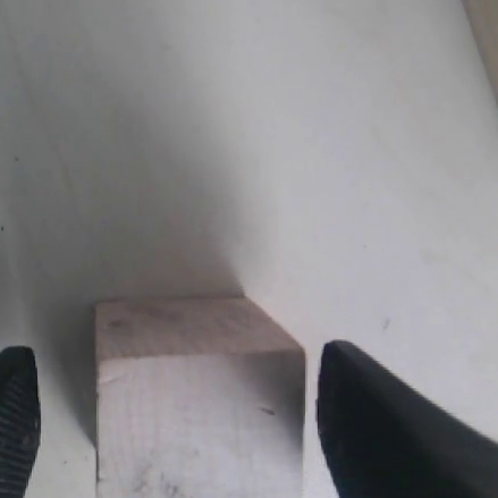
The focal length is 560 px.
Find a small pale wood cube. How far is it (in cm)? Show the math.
Location: (202, 376)
Opposite edges: (98, 411), (302, 411)
Apparent size = 302 - 98 = 204 px
Real size: about 3.7 cm
Depth = focal length * real size / apparent size = 560 * 3.7 / 204 = 10.2 cm
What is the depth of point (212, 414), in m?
0.101
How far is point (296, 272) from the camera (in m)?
0.141
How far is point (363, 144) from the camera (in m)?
0.138
